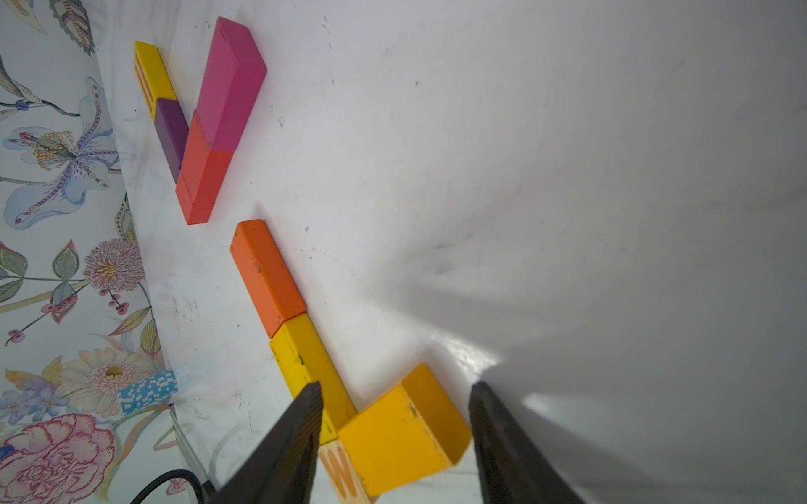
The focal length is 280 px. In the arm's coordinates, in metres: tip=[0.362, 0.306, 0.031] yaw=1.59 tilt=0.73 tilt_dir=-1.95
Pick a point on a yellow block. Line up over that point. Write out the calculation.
Yellow block: pixel (306, 362)
Spot straight below the gripper: (404, 394)
Offset right in the picture ≈ -0.063 m
Offset up in the picture ≈ -0.015 m (measured parallel to the ground, though from here the point appears above the landing spot)
Picture right, in the arm's axes = (cos(yaw), sin(yaw)) = (cos(1.59), sin(1.59)) = (-0.019, 1.000)
Picture up, in the arm's axes = (-sin(yaw), cos(yaw)) = (-1.000, -0.019)
Move = offset right · picture right + offset up · picture up = -0.063 · (-0.019, 1.000) + (-0.015) · (-1.000, -0.019) = (0.016, -0.063) m
Goal = tip + move = (0.362, 0.306) + (0.016, -0.063) = (0.378, 0.243) m
Length of the move = √(0.016² + (-0.063)²) = 0.065 m
Lined up already (within 0.02 m)? 0.065 ≥ 0.02, so no
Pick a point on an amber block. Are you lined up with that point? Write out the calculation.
Amber block: pixel (401, 432)
Spot straight below the gripper: (404, 394)
Offset right in the picture ≈ -0.001 m
Offset up in the picture ≈ -0.015 m
Picture right, in the arm's axes = (cos(yaw), sin(yaw)) = (cos(1.59), sin(1.59)) = (-0.019, 1.000)
Picture up, in the arm's axes = (-sin(yaw), cos(yaw)) = (-1.000, -0.019)
Move = offset right · picture right + offset up · picture up = -0.001 · (-0.019, 1.000) + (-0.015) · (-1.000, -0.019) = (0.015, -0.001) m
Goal = tip + move = (0.362, 0.306) + (0.015, -0.001) = (0.377, 0.305) m
Length of the move = √(0.015² + (-0.001)²) = 0.015 m
Lined up (within 0.02 m)? 0.015 < 0.02, so yes
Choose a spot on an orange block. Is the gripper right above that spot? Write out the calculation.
Orange block: pixel (266, 274)
Spot straight below the gripper: (404, 394)
Offset right in the picture ≈ -0.094 m
Offset up in the picture ≈ 0.022 m
Picture right, in the arm's axes = (cos(yaw), sin(yaw)) = (cos(1.59), sin(1.59)) = (-0.019, 1.000)
Picture up, in the arm's axes = (-sin(yaw), cos(yaw)) = (-1.000, -0.019)
Move = offset right · picture right + offset up · picture up = -0.094 · (-0.019, 1.000) + 0.022 · (-1.000, -0.019) = (-0.020, -0.094) m
Goal = tip + move = (0.362, 0.306) + (-0.020, -0.094) = (0.342, 0.212) m
Length of the move = √((-0.020)² + (-0.094)²) = 0.096 m
Lined up (within 0.02 m)? 0.096 ≥ 0.02, so no
